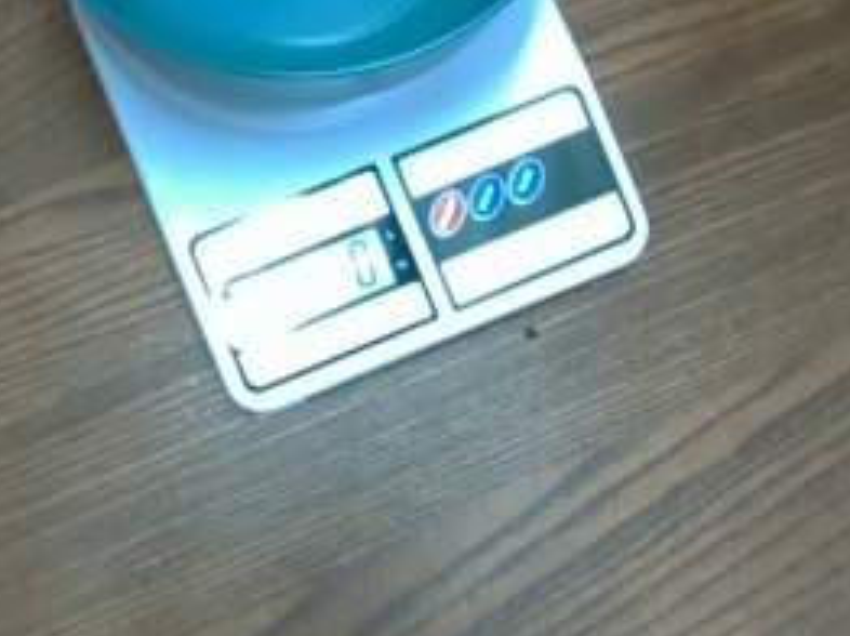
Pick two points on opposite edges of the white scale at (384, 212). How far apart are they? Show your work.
True size ≈ 15.1 cm
Opposite edges: (156, 218), (575, 50)
Size in the image = √((575 − 156)² + (218 − 50)²) = 451 px
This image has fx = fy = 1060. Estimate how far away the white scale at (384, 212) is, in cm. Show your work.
Distance = focal length × true size / size in the image = 1060 × 15.1 / 451 = 35.5 cm
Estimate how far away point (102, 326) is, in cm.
36.5
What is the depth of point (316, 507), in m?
0.358
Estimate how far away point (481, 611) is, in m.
0.354
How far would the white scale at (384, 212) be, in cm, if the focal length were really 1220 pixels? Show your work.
Distance = focal length × true size / size in the image = 1220 × 15.1 / 451 = 40.8 cm
